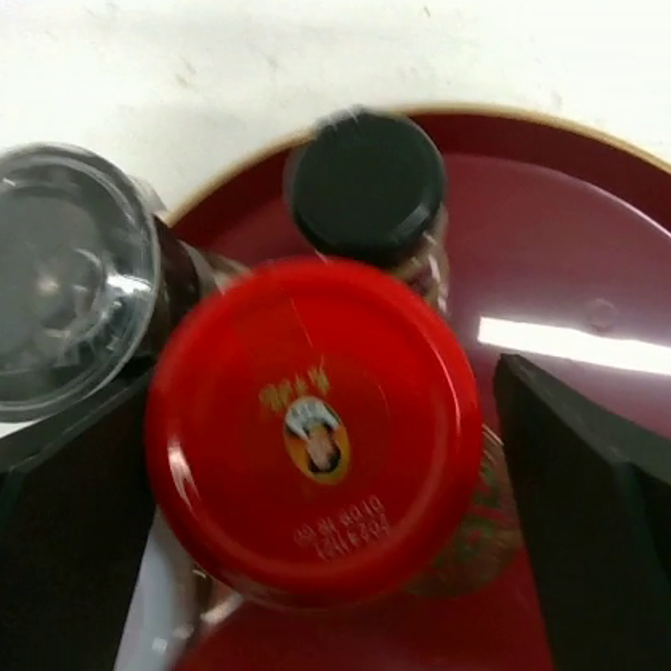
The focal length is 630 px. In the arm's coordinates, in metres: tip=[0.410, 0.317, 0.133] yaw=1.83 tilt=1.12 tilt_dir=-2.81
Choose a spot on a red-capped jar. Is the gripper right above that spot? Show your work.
Red-capped jar: at (312, 429)
Spot straight below the gripper: (334, 373)
Offset right in the image ~ 0.002 m
Offset up in the image ~ -0.014 m
Image right, in the arm's axes = (cos(yaw), sin(yaw)) = (cos(1.83), sin(1.83)) = (-0.256, 0.967)
Image up, in the arm's axes = (-sin(yaw), cos(yaw)) = (-0.967, -0.256)
Move = offset right * image right + offset up * image up = 0.002 * (-0.256, 0.967) + (-0.014) * (-0.967, -0.256) = (0.013, 0.006) m
Target = tip + move = (0.410, 0.317) + (0.013, 0.006) = (0.423, 0.323) m
Length of the move = sqrt(0.013**2 + 0.006**2) = 0.014 m
Lined up (within 0.02 m)? 0.014 < 0.02, so yes
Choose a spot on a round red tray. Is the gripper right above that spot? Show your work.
Round red tray: at (610, 272)
Spot straight below the gripper: (334, 373)
Offset right in the image ~ 0.090 m
Offset up in the image ~ 0.048 m
Image right, in the arm's axes = (cos(yaw), sin(yaw)) = (cos(1.83), sin(1.83)) = (-0.256, 0.967)
Image up, in the arm's axes = (-sin(yaw), cos(yaw)) = (-0.967, -0.256)
Move = offset right * image right + offset up * image up = 0.090 * (-0.256, 0.967) + 0.048 * (-0.967, -0.256) = (-0.069, 0.075) m
Target = tip + move = (0.410, 0.317) + (-0.069, 0.075) = (0.341, 0.392) m
Length of the move = sqrt((-0.069)**2 + 0.075**2) = 0.102 m
Lined up (within 0.02 m)? 0.102 >= 0.02, so no
